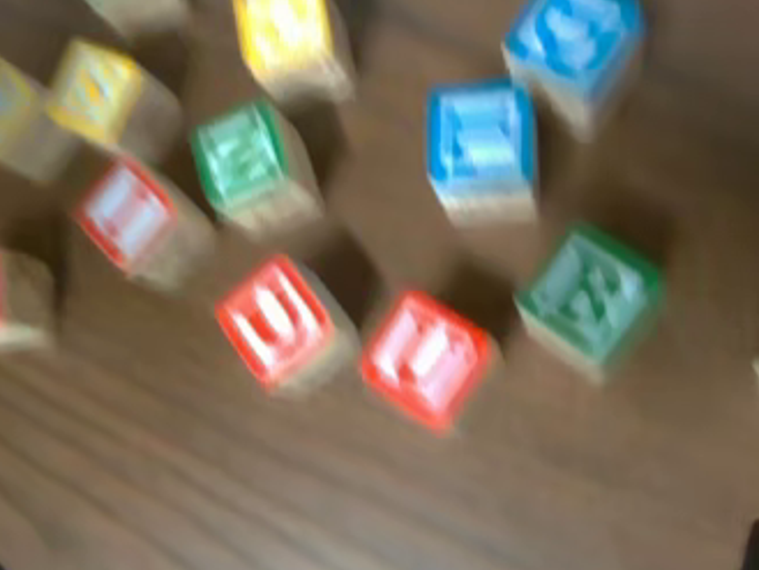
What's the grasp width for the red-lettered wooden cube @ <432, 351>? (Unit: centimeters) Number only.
3.3
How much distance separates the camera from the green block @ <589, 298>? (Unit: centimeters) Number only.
20.7
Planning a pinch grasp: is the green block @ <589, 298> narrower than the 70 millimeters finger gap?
Yes.
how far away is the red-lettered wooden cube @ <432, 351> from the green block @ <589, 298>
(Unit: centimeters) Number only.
4.6
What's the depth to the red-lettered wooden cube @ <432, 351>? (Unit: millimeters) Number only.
218
